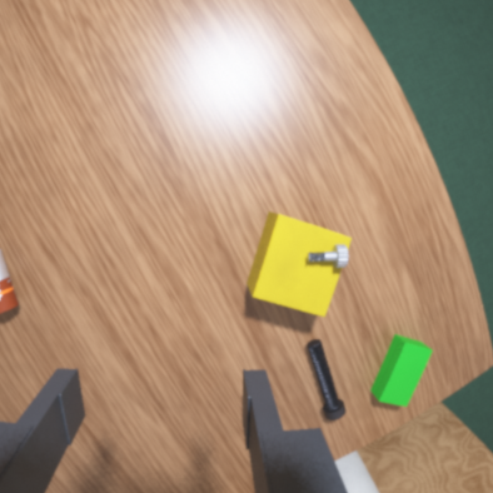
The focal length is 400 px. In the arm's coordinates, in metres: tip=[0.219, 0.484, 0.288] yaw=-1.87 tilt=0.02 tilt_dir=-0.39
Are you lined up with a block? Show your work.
Block: at (401, 371)
Going straight down, the gripper lands at: (188, 274)
Error right in the image: about 0.221 m
Error up in the image: about -0.100 m
Image right, in the arm's axes = (cos(yaw), sin(yaw)) = (cos(-1.87), sin(-1.87)) = (-0.295, -0.956)
Image up, in the arm's axes = (-sin(yaw), cos(yaw)) = (0.956, -0.295)
Move = error right * image right + error up * image up = 0.221 * (-0.295, -0.956) + (-0.100) * (0.956, -0.295) = (-0.161, -0.182) m
New position = tip + move = (0.219, 0.484) + (-0.161, -0.182) = (0.058, 0.302) m
Length of the move = sqrt((-0.161)^2 + (-0.182)^2) = 0.243 m
Lined up (within 0.02 m)? 0.243 >= 0.02, so no
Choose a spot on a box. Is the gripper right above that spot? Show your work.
Box: at (292, 267)
Going straight down, the gripper lands at: (188, 274)
Error right in the image: about 0.090 m
Error up in the image: about 0.016 m
Image right, in the arm's axes = (cos(yaw), sin(yaw)) = (cos(-1.87), sin(-1.87)) = (-0.295, -0.956)
Image up, in the arm's axes = (-sin(yaw), cos(yaw)) = (0.956, -0.295)
Move = error right * image right + error up * image up = 0.090 * (-0.295, -0.956) + 0.016 * (0.956, -0.295) = (-0.011, -0.091) m
New position = tip + move = (0.219, 0.484) + (-0.011, -0.091) = (0.208, 0.393) m
Length of the move = sqrt((-0.011)^2 + (-0.091)^2) = 0.092 m
Lined up (within 0.02 m)? 0.092 >= 0.02, so no
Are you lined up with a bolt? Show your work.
Bolt: at (333, 255)
Going straight down, the gripper lands at: (188, 274)
Error right in the image: about 0.121 m
Error up in the image: about 0.028 m
Image right, in the arm's axes = (cos(yaw), sin(yaw)) = (cos(-1.87), sin(-1.87)) = (-0.295, -0.956)
Image up, in the arm's axes = (-sin(yaw), cos(yaw)) = (0.956, -0.295)
Move = error right * image right + error up * image up = 0.121 * (-0.295, -0.956) + 0.028 * (0.956, -0.295) = (-0.009, -0.124) m
New position = tip + move = (0.219, 0.484) + (-0.009, -0.124) = (0.210, 0.360) m
Length of the move = sqrt((-0.009)^2 + (-0.124)^2) = 0.124 m
Lined up (within 0.02 m)? 0.124 >= 0.02, so no
